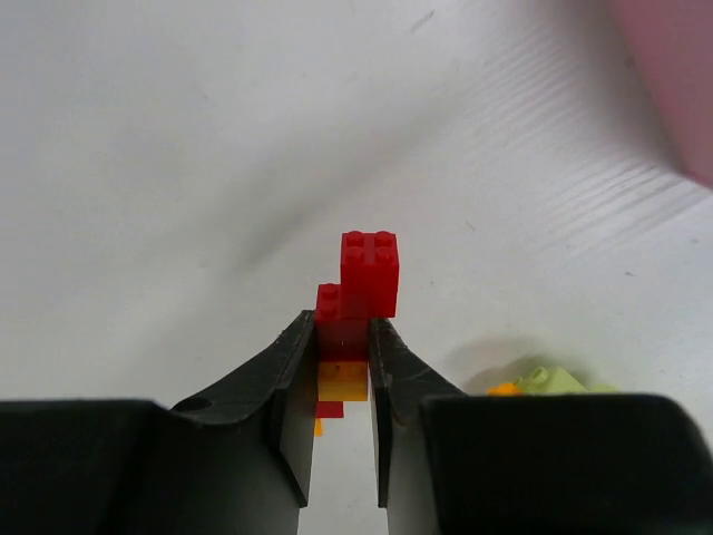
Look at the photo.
Relative to the camera, the spot at 587,284 sits at a depth of 20.9 cm.
Relative to the camera, the spot at 665,20 sits at a depth of 13.6 cm.
Relative to the camera, the spot at 121,380 sits at a depth of 26.7 cm.
Relative to the camera, the spot at 114,115 sits at a depth of 19.5 cm.
Relative to the camera, the spot at 425,172 sits at a depth of 19.3 cm.
